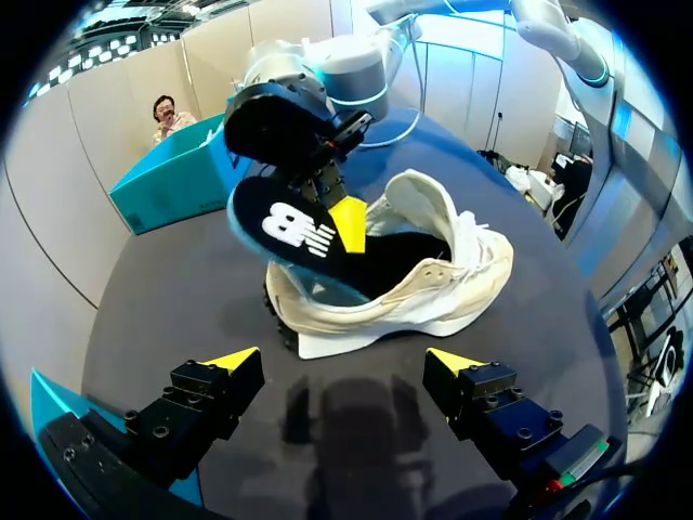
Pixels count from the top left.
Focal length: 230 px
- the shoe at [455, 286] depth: 7.4 inches.
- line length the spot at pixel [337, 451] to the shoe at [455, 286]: 7.4 inches.
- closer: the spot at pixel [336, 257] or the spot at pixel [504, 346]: The spot at pixel [336, 257].
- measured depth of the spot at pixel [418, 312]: 7.4 inches.
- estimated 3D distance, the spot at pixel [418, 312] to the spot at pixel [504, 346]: 5.4 inches.
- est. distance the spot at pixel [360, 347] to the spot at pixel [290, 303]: 3.7 inches.
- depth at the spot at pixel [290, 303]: 6.6 inches.
